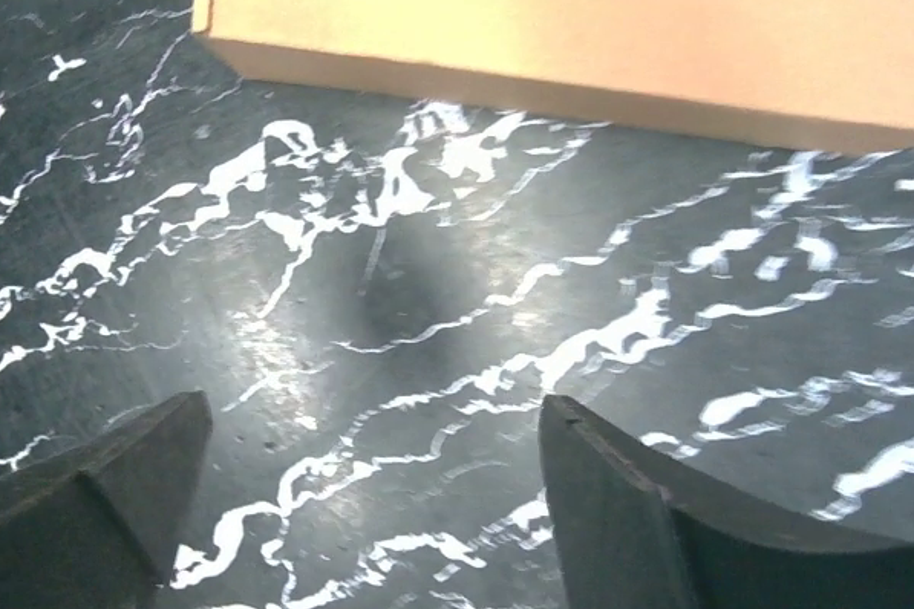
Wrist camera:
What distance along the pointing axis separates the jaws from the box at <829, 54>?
12 cm
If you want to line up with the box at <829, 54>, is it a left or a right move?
Right
